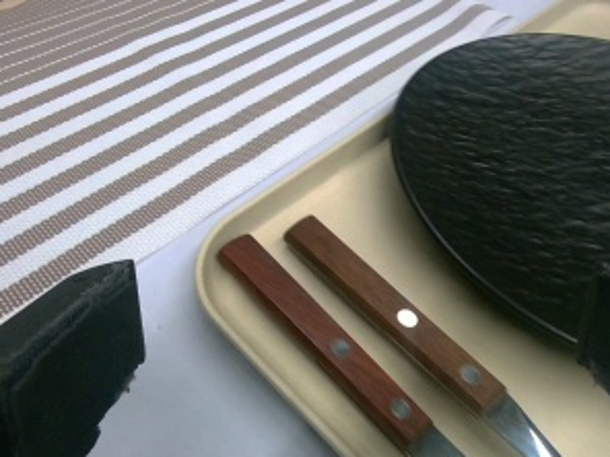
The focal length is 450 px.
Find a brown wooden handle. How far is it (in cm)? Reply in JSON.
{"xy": [400, 416], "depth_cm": 13.8}
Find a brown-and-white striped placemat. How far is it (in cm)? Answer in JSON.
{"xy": [89, 118], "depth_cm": 23.7}
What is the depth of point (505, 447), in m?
0.144
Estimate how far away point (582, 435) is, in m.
0.147
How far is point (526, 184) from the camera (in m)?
0.201
